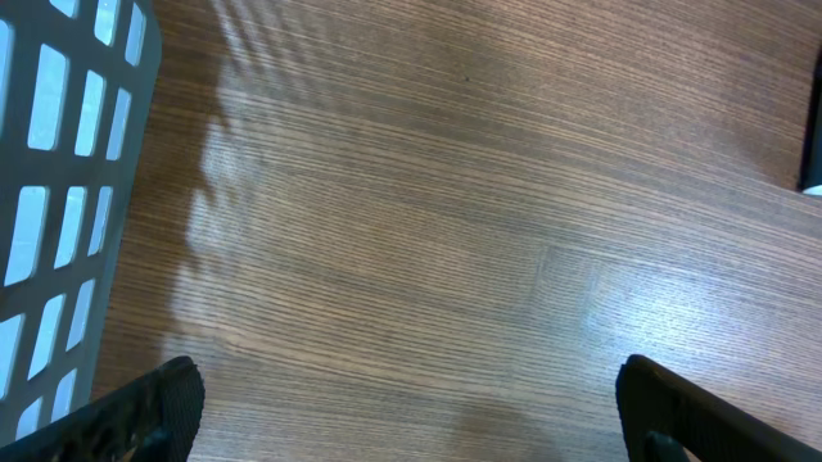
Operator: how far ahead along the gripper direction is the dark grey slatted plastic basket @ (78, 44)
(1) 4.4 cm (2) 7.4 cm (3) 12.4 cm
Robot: (2)
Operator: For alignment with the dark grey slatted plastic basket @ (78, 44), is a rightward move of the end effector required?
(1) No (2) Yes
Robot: (1)
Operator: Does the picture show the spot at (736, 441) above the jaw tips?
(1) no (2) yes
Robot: (1)
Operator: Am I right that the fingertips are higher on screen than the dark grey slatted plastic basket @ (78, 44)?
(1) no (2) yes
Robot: (1)
